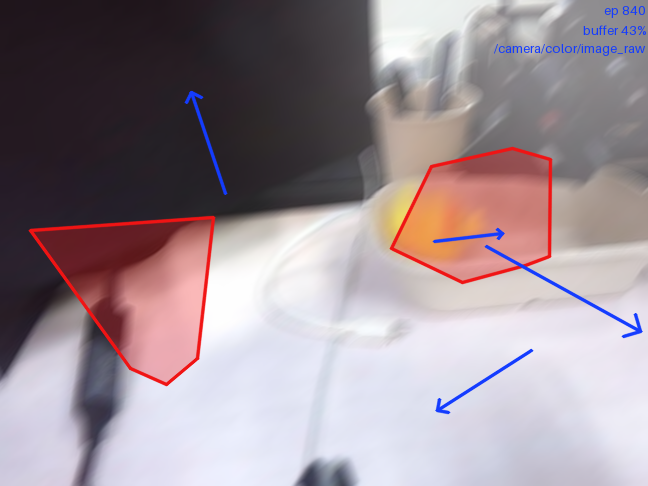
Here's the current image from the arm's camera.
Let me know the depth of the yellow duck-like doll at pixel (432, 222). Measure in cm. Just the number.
36.4

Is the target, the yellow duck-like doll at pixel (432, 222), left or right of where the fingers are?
right

